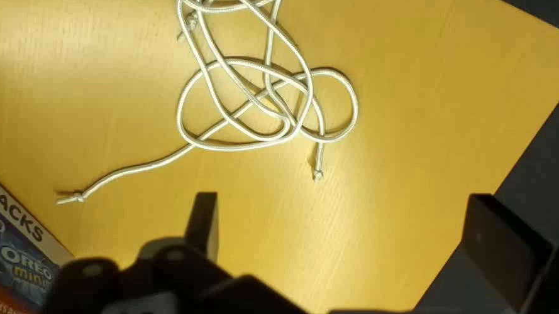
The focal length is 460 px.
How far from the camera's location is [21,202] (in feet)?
1.65

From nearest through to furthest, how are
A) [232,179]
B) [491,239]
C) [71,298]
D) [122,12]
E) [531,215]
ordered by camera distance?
[71,298], [491,239], [122,12], [232,179], [531,215]

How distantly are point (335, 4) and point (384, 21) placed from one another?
55mm

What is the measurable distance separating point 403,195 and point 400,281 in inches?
5.50

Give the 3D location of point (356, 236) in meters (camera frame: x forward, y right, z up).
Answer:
(0.596, 0.097, -0.101)

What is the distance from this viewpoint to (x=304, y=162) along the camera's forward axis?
535mm

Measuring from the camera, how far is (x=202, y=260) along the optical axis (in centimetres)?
11.3

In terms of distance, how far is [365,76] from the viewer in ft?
1.63

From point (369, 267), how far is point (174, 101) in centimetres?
33.9

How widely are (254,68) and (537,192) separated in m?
1.24

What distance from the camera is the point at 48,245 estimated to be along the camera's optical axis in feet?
1.67

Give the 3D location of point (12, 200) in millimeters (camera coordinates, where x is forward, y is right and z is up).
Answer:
(491, -292, -48)

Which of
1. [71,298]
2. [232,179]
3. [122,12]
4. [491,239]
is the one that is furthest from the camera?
[232,179]

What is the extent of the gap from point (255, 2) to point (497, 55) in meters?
0.27

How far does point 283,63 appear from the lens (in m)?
0.48

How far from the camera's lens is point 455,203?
0.59m

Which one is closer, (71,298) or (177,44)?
(71,298)

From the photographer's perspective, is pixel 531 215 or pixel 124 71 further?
pixel 531 215

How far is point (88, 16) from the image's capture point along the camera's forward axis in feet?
1.41

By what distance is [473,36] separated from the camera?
1.617ft

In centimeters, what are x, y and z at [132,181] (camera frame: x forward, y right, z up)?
(51.5, -16.6, -2.7)

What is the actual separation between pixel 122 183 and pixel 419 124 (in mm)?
343

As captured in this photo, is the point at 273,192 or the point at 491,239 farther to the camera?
the point at 273,192
